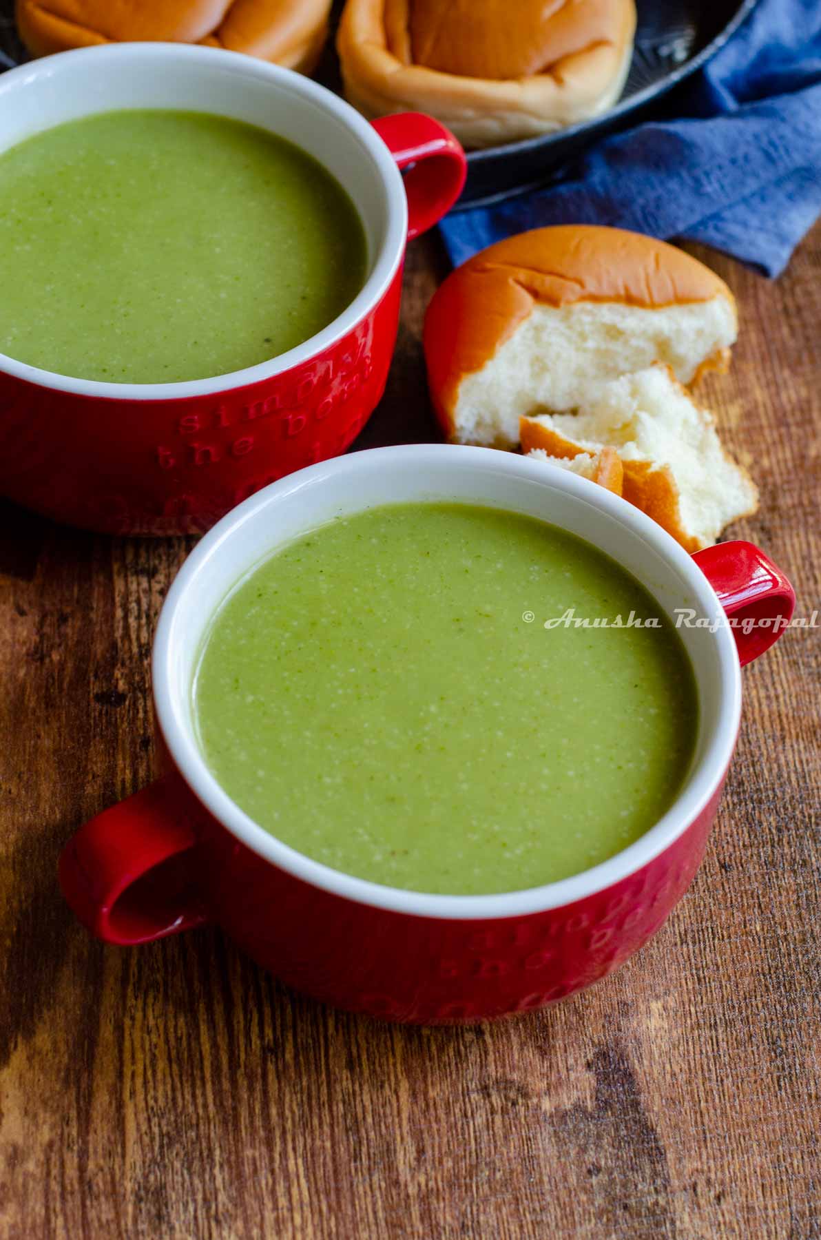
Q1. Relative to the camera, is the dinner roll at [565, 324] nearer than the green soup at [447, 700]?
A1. no

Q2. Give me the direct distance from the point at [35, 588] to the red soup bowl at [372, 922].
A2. approx 16.4 centimeters

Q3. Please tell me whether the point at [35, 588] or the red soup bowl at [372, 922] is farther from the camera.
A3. Looks like the point at [35, 588].

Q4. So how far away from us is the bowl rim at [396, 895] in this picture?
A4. Estimated at 37.9 centimeters.

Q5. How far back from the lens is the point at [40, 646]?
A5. Roughly 49.1 centimeters.

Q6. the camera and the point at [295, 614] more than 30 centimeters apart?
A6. yes

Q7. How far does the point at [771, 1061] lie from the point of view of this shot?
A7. 44.0 centimeters or so.

